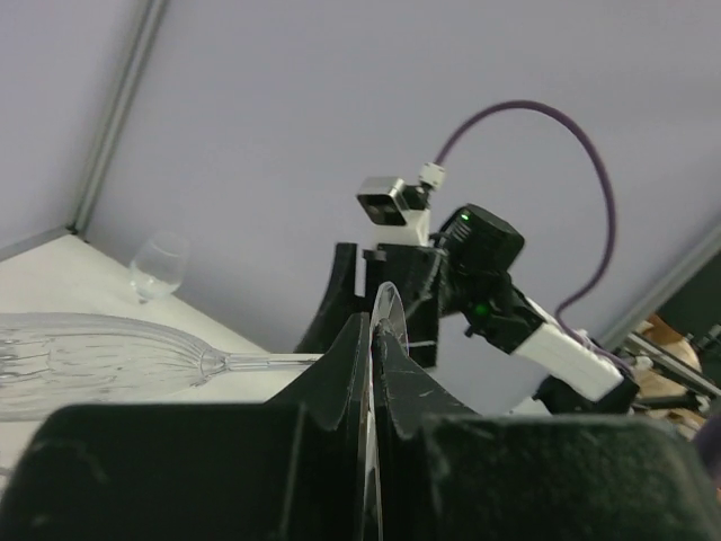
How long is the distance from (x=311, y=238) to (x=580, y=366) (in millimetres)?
530

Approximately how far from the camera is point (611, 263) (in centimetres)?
80.0

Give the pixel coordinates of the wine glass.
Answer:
[100,357]

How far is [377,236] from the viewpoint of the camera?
41.3 cm

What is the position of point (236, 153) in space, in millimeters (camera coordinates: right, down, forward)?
(-246, -221, 828)

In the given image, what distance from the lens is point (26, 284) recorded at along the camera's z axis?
705 mm

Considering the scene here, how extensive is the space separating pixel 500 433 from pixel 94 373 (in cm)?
23.1

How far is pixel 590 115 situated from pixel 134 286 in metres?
0.78

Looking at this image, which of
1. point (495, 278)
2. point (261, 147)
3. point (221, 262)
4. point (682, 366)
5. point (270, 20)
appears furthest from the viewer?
point (682, 366)

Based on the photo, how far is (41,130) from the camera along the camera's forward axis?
0.69 meters

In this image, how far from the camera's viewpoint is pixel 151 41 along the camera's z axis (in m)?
0.77

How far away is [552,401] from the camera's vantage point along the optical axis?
623mm

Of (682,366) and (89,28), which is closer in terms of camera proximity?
(89,28)

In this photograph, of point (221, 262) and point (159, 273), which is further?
point (221, 262)

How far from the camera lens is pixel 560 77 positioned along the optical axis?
69.7cm

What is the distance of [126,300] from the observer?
0.80 meters

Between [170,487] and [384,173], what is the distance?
79.5cm

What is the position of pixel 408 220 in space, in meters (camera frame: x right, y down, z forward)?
(0.037, -0.045, 0.387)
